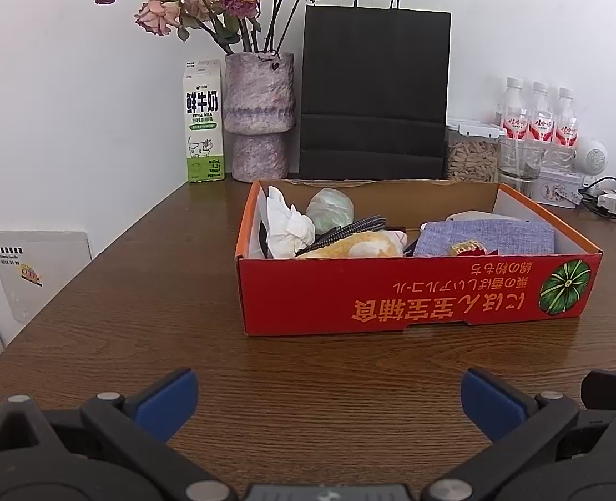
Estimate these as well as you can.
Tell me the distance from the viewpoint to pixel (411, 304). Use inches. 12.7 in
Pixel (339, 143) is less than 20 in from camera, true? No
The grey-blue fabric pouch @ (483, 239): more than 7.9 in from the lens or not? Yes
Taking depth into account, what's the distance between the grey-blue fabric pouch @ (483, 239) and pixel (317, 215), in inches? 7.4 in
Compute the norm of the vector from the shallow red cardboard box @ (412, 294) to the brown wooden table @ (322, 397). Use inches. 4.3 in
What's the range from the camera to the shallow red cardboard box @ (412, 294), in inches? 12.5 in
